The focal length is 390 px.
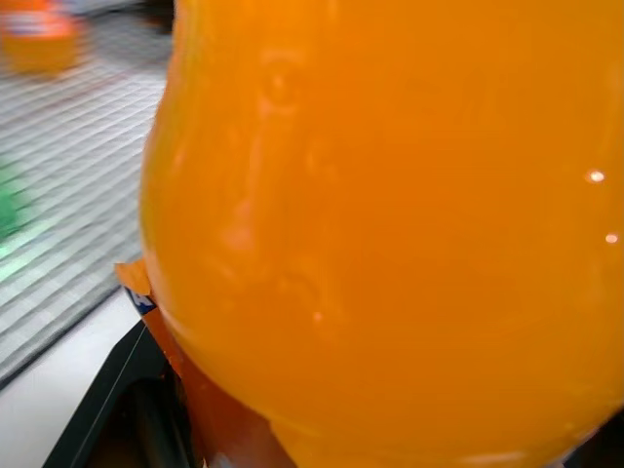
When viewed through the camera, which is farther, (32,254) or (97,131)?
(97,131)

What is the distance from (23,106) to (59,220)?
0.420 ft

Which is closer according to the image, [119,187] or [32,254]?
[32,254]

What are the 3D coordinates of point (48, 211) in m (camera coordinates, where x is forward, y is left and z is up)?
(0.217, 0.150, 0.014)

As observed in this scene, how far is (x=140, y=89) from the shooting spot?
312 millimetres

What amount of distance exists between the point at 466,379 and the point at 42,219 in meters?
0.230

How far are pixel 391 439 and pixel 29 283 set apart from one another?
0.645 ft

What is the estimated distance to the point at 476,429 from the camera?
6.3 centimetres

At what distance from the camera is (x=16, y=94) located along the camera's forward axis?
0.286m

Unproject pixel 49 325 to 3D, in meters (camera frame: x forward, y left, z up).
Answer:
(0.173, 0.119, -0.041)

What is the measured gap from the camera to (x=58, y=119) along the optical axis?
27.4 centimetres

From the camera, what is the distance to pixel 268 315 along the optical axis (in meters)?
0.077

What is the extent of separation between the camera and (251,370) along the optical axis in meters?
0.062

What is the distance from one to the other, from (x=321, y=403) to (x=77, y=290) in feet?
0.557

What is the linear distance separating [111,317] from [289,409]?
148mm

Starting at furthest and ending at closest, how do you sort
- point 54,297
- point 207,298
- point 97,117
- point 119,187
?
point 97,117
point 119,187
point 54,297
point 207,298

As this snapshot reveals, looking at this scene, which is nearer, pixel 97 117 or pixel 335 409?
pixel 335 409

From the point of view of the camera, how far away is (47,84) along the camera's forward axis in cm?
30.0

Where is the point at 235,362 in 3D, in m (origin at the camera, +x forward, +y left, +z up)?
(0.064, 0.013, -0.021)

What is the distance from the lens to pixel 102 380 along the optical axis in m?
0.066

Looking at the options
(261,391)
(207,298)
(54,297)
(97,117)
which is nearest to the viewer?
(261,391)

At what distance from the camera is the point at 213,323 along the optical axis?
7.3 centimetres
